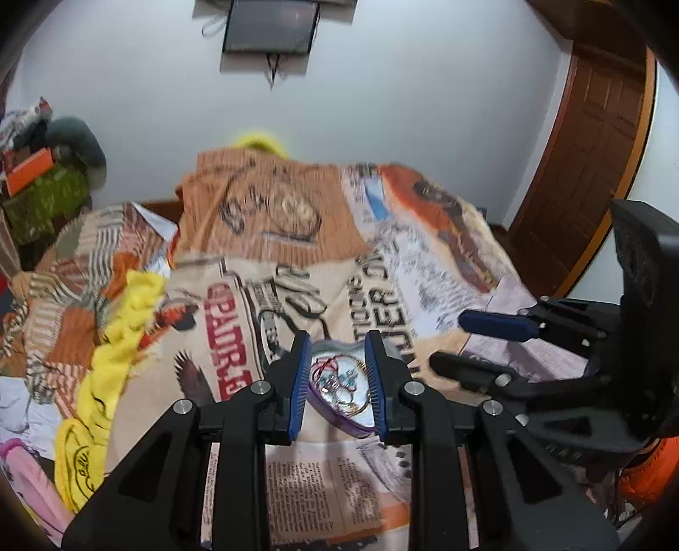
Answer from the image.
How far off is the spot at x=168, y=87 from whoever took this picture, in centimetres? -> 79.8 cm
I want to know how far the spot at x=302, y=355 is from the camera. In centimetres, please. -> 10.0 cm
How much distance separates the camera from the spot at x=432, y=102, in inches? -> 47.2 in
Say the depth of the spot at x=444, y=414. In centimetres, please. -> 6.5 cm
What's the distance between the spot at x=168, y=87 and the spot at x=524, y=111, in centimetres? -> 227.2 cm
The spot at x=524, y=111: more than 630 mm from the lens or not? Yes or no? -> yes
